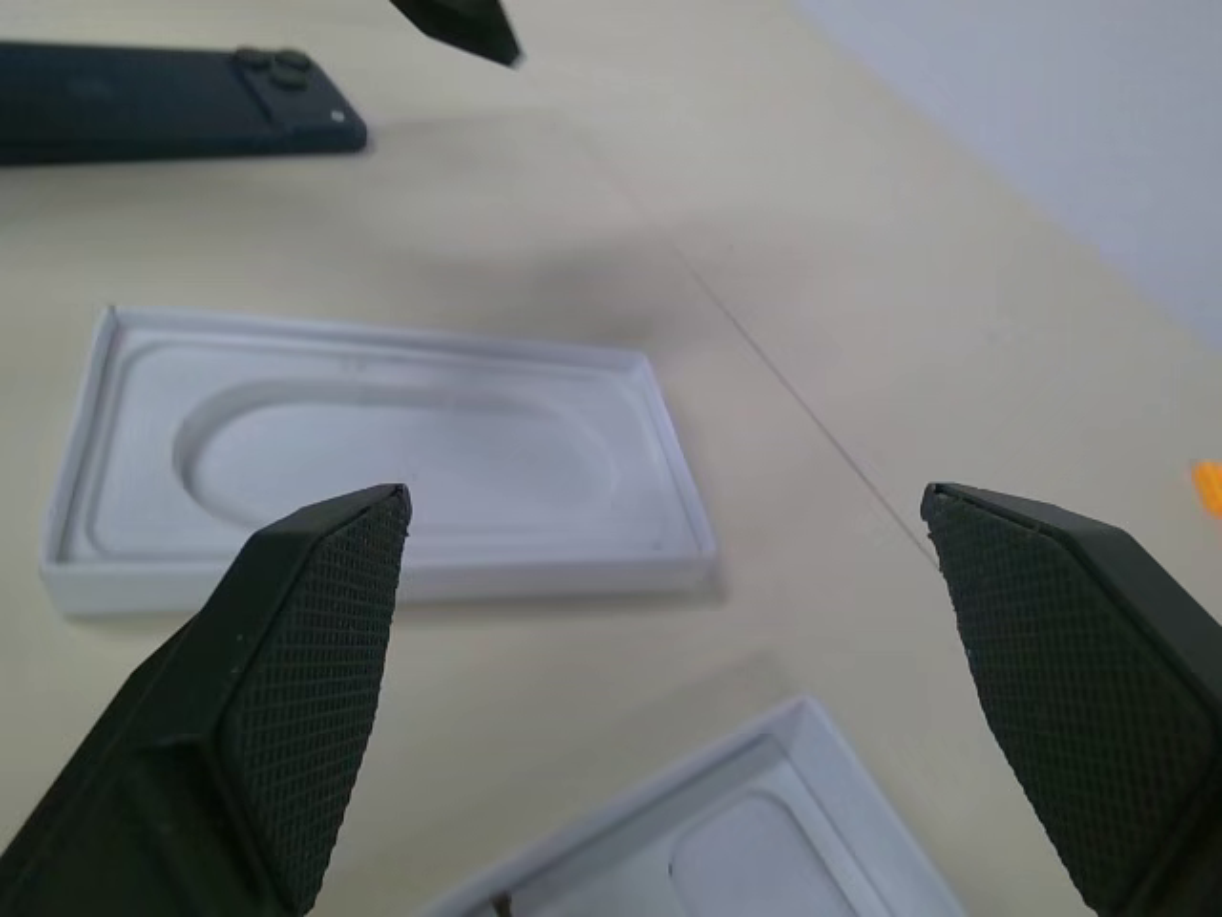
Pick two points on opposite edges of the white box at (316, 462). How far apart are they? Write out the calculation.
Actual size ≈ 18.7 cm
Edge pixels: (63, 462), (684, 462)
Apparent size = 684 − 63 = 621 px
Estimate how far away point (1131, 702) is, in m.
0.06
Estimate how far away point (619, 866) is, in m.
0.18
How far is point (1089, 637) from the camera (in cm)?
6.9
